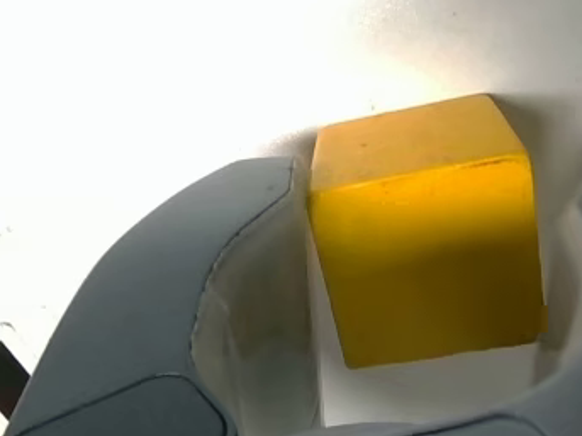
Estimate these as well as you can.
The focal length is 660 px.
Comparing the surface at (x=11, y=31) with the surface at (x=389, y=246), the object at greater depth is the surface at (x=11, y=31).
Between the surface at (x=440, y=258) and the surface at (x=397, y=397), the one closer to the camera is the surface at (x=440, y=258).
Out of the surface at (x=401, y=343) and the surface at (x=179, y=129), the one further from the camera is the surface at (x=179, y=129).
